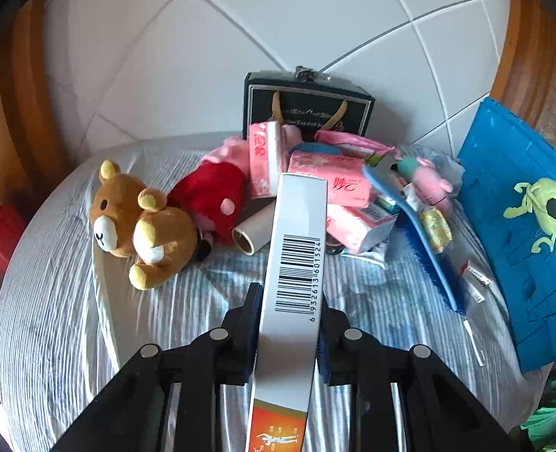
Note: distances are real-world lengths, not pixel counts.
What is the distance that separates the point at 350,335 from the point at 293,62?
0.60 meters

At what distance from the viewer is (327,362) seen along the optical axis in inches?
2.63

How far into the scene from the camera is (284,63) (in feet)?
1.54

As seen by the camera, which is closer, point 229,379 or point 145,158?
point 229,379

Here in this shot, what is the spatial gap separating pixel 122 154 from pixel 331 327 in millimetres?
626

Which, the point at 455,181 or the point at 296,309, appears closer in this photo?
the point at 296,309

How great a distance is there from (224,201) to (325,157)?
162 millimetres

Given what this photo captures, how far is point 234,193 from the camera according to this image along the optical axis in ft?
0.99

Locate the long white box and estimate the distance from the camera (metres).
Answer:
(292, 300), 0.083 metres

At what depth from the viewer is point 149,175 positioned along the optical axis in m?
0.42

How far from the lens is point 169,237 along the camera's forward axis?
227 mm

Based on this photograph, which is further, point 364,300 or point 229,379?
point 364,300

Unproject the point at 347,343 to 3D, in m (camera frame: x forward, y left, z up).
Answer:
(0.070, -0.024, -0.040)

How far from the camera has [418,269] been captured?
0.34 meters

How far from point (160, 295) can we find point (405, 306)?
344 millimetres

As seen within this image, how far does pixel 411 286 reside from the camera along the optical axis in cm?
31.3

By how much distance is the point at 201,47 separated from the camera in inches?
15.70

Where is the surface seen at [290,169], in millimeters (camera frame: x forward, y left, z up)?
(297, -16, 74)
